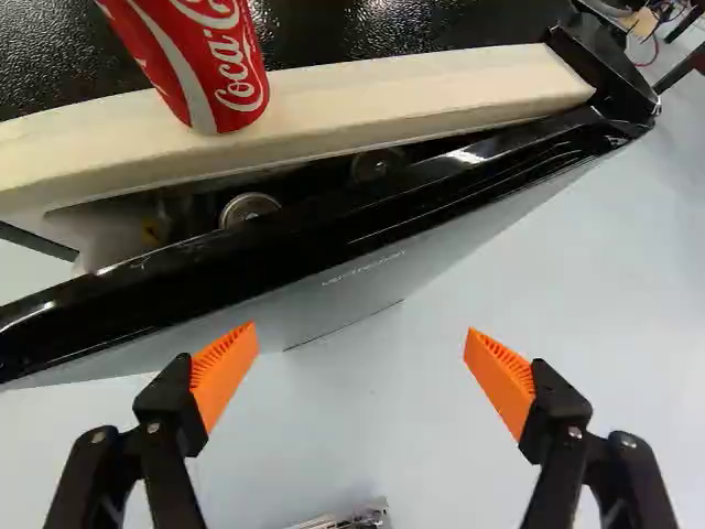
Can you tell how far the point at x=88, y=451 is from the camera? Somewhere near 9.2 centimetres.
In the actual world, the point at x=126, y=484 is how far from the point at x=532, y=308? 117.8 centimetres or so.
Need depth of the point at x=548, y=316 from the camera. Somewhere near 100.5 centimetres.
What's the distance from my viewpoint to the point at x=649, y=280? Its depth is about 107.8 centimetres.
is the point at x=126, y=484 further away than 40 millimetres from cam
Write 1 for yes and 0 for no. 1
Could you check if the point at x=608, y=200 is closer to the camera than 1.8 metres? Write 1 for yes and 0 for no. 1
